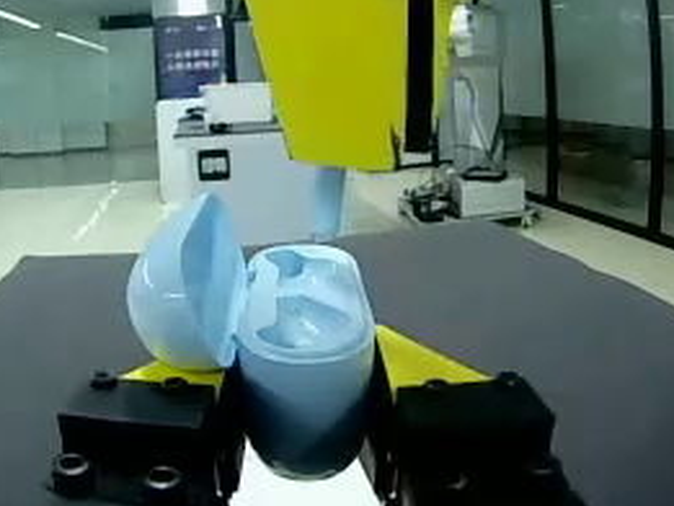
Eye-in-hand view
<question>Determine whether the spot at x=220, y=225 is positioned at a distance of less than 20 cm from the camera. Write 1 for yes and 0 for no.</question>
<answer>1</answer>
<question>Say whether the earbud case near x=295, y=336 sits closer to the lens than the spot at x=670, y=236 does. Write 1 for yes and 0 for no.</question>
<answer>1</answer>
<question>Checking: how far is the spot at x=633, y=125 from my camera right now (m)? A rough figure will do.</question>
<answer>2.71 m</answer>
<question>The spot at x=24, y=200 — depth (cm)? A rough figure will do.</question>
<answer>418 cm</answer>
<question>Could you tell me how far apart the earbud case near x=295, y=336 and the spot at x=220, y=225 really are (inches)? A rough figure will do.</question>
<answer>1 in</answer>
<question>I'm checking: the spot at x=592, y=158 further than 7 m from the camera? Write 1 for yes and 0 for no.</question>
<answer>0</answer>
